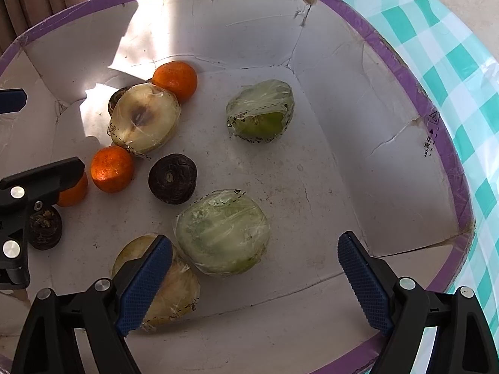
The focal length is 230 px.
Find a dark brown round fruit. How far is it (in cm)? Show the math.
Position in the image: (172, 180)
Edge pixels: (162, 201), (184, 155)
Span in the image = √((184 - 162)² + (201 - 155)²) = 51 px
Actual span ≈ 4.0 cm
Distance from the camera = focal length × actual span / span in the image = 230 × 4.0 / 51 = 18.0 cm
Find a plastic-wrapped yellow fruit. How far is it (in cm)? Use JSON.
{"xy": [178, 295], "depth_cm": 13.1}
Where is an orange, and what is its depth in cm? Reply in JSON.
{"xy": [176, 76], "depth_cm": 19.7}
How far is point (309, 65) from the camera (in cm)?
23.4
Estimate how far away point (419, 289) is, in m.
0.061
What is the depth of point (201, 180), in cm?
19.8
